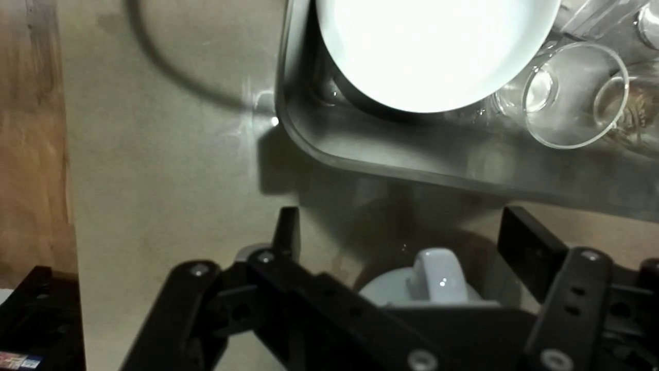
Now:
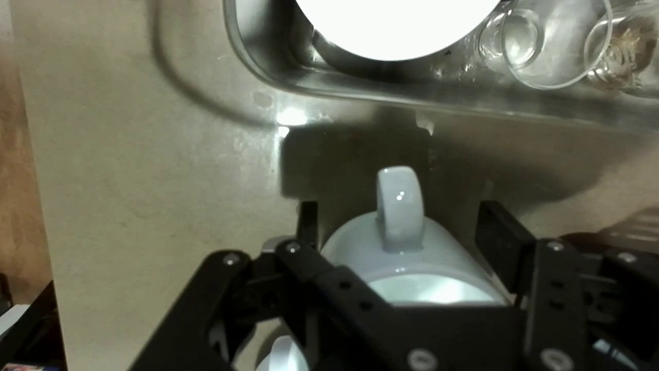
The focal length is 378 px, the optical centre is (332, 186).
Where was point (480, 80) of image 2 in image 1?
[493, 124]
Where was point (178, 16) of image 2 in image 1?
[230, 93]
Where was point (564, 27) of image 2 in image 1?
[577, 79]
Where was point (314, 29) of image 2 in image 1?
[335, 65]
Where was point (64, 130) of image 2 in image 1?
[104, 189]
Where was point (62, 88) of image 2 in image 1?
[107, 151]
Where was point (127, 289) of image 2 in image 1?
hidden
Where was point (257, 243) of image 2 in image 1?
hidden
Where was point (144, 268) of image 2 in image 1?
hidden
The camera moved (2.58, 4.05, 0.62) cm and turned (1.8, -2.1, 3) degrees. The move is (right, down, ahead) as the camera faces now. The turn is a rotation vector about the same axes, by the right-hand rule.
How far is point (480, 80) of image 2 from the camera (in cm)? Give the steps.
Match in image 1: (493, 124)
Lens distortion: small
With the camera's turn undone = (493, 124) rotated by (-1.8, 2.1, -3) degrees = (506, 126)
Shift in y = 126 - 80 = 46 px
Pixels from centre = 126 - 186 = -60 px
Depth = (focal length · move down - pixels from centre · move ahead) / shift = (378 · 4.05 - (-60) · 0.62) / 46 = (1530.9 - (-37.2)) / 46 = 1568.1 / 46 = 34.1 cm
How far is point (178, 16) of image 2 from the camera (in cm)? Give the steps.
Match in image 1: (230, 93)
Lens distortion: small
With the camera's turn undone = (230, 93) rotated by (-1.8, 2.1, -3) degrees = (241, 111)
Shift in y = 111 - 16 = 95 px
Pixels from centre = 111 - 186 = -75 px
Depth = (focal length · move down - pixels from centre · move ahead) / shift = (378 · 4.05 - (-75) · 0.62) / 95 = (1530.9 - (-46.5)) / 95 = 1577.4 / 95 = 16.6 cm
